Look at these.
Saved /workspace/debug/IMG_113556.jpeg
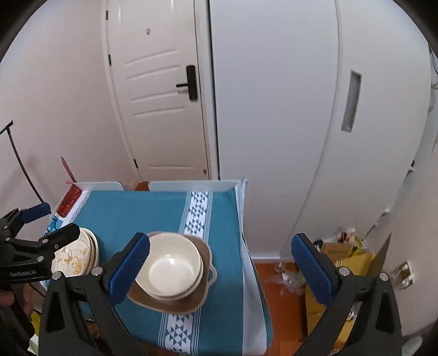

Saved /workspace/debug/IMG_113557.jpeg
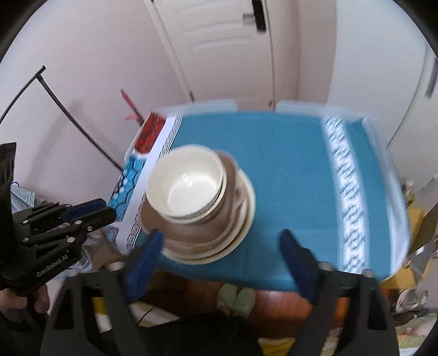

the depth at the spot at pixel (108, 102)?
675 millimeters
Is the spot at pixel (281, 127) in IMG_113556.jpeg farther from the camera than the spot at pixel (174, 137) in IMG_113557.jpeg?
yes
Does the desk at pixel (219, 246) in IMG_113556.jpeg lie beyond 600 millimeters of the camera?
no
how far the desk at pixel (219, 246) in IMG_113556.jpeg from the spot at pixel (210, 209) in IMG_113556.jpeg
102 millimeters
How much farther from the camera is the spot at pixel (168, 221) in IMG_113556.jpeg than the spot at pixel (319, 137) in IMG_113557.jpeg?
59 millimeters
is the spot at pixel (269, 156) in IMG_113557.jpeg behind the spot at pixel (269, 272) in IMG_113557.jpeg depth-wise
yes
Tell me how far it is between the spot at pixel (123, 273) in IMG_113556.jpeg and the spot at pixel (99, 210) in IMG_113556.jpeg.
452 millimeters
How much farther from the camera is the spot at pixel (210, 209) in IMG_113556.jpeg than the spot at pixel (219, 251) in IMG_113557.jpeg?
169 millimeters
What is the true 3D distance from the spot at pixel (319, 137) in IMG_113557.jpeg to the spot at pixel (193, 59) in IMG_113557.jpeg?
1210 millimeters
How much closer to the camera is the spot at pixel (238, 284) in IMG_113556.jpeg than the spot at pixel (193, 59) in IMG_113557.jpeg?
779 millimeters
